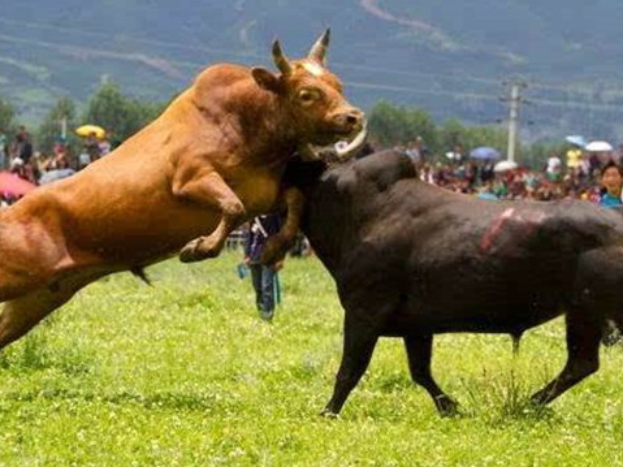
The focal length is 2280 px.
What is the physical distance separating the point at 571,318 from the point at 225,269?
75.5ft

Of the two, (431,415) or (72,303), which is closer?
(431,415)

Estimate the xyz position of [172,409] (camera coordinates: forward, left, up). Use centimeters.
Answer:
(1482, 90, -114)

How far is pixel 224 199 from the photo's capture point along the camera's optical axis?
599 inches

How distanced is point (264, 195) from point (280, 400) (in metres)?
1.46

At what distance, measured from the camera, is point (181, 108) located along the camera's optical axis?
15.9m

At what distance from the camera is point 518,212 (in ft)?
49.2

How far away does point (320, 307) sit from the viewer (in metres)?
27.7

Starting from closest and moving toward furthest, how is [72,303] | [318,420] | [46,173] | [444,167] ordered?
1. [318,420]
2. [72,303]
3. [46,173]
4. [444,167]

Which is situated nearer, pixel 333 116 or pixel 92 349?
pixel 333 116

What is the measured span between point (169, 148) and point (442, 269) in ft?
6.87

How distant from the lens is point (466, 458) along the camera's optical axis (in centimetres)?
1253

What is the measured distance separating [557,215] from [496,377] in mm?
1487

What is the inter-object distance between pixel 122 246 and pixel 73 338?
4343 mm

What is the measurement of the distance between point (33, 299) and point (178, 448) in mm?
3941

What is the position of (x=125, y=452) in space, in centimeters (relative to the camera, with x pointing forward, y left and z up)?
(1231, 100, -118)

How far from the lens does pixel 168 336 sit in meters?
21.1

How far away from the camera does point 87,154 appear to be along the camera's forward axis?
184ft

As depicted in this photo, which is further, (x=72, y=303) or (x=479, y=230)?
(x=72, y=303)

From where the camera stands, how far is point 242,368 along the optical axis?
18.4 meters

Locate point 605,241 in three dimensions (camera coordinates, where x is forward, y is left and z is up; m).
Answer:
(14.61, -1.88, -0.05)

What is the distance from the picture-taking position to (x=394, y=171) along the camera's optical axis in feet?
51.2

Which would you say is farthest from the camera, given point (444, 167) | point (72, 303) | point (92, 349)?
point (444, 167)
